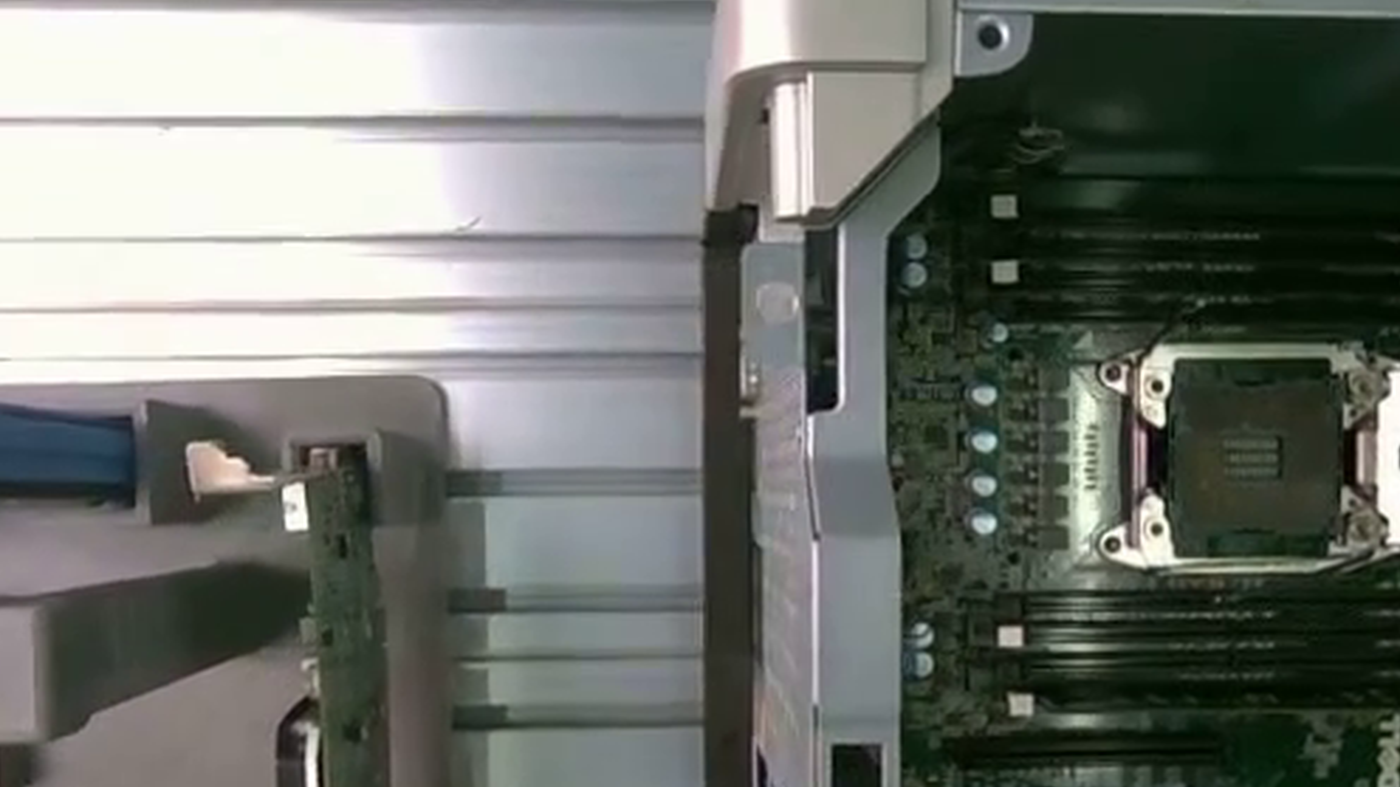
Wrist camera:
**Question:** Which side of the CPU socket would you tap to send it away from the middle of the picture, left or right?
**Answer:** Left

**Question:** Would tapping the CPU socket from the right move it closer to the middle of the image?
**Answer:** Yes

